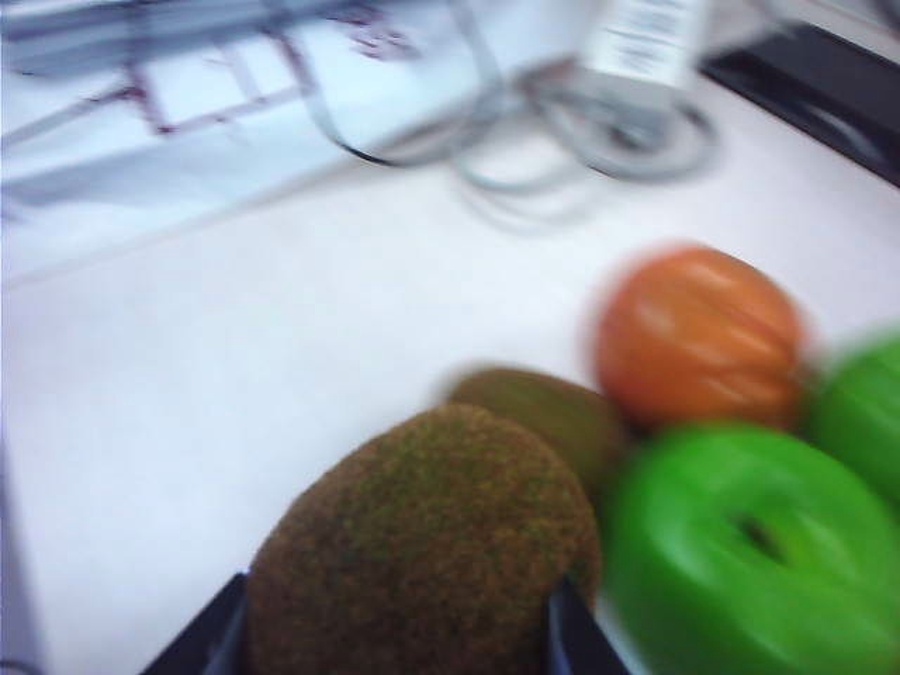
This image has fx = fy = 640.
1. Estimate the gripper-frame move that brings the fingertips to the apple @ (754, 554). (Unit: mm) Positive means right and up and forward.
[81, -48, 47]
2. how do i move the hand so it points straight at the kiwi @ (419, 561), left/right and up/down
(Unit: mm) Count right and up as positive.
[3, 7]
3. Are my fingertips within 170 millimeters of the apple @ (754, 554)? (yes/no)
Yes
